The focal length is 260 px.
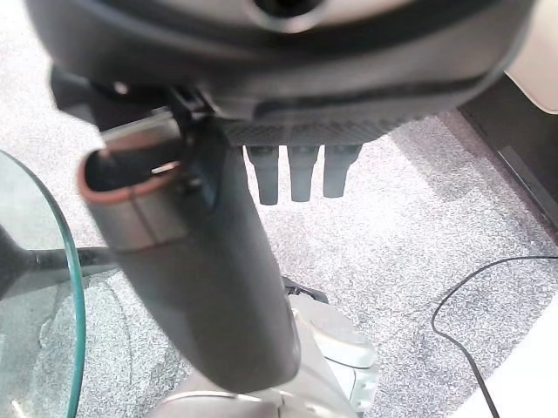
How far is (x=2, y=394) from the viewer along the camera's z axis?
55.1 cm

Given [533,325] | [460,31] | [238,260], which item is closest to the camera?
[460,31]

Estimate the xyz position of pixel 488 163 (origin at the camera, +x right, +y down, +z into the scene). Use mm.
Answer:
(488, -125, 603)

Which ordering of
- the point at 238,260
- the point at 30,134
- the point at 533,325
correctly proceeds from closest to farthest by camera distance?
the point at 238,260 → the point at 533,325 → the point at 30,134

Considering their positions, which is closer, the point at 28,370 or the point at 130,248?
the point at 130,248

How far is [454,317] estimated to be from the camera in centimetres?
55.0

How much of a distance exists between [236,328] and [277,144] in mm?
56

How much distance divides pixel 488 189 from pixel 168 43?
739mm

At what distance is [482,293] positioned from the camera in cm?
55.5

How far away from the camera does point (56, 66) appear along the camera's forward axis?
4.8 centimetres

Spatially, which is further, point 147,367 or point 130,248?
point 147,367

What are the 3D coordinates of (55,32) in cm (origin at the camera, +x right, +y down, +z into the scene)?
(-3.5, -2.9, 4.1)

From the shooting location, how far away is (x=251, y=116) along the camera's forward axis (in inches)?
2.21

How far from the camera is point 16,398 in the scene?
0.551 meters

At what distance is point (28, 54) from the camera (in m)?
0.729

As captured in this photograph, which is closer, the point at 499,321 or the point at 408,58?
the point at 408,58

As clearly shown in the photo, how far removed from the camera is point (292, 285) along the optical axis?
1.872 feet

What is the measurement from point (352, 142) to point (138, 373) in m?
0.667

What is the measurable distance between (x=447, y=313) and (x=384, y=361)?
0.167 metres

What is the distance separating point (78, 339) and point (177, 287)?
274 millimetres

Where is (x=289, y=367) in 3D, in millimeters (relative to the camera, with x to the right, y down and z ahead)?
(5, 59, 104)

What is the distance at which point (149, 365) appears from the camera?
55.7 centimetres

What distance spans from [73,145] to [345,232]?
0.704 meters
